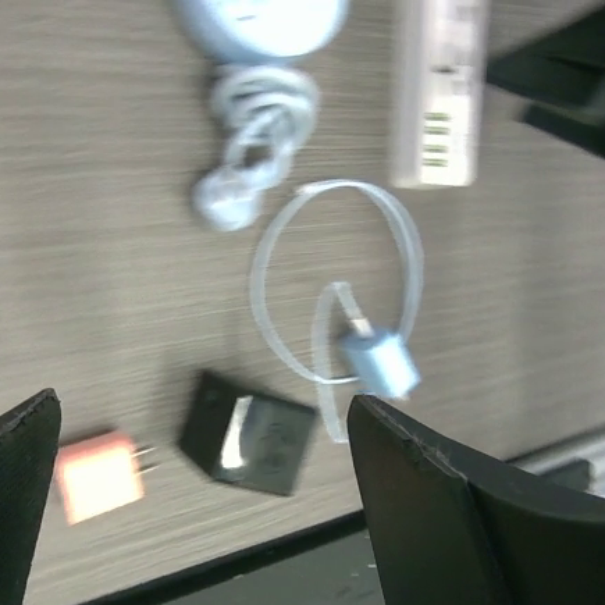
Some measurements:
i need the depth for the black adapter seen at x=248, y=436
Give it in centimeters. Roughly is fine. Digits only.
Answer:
31
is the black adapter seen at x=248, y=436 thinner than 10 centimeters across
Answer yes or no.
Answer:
yes
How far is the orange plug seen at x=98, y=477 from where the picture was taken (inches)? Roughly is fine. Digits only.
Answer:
12
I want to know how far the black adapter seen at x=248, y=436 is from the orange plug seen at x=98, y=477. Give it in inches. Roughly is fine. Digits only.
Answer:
4
